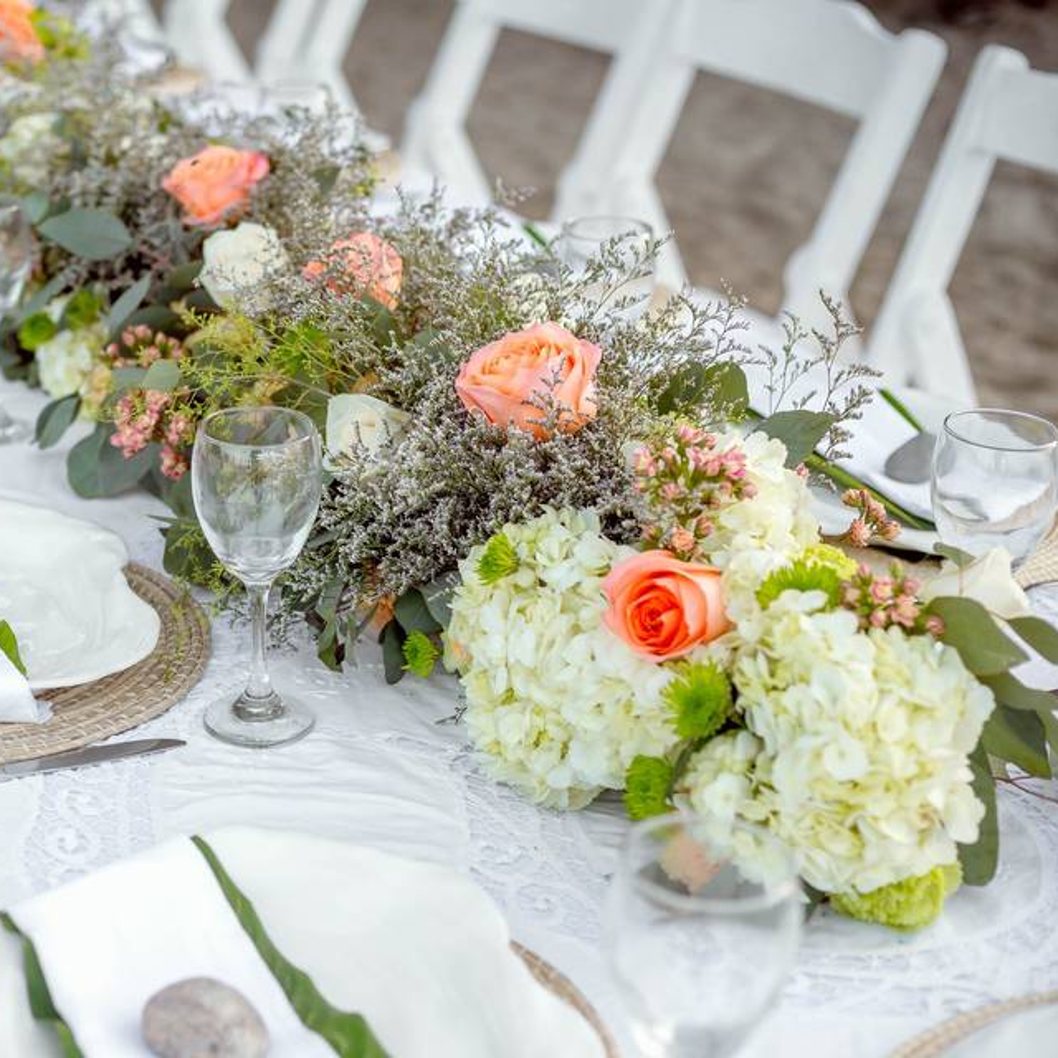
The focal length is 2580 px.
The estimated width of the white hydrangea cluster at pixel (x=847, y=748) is 0.5 feet.
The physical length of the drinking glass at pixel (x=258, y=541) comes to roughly 0.6 feet.
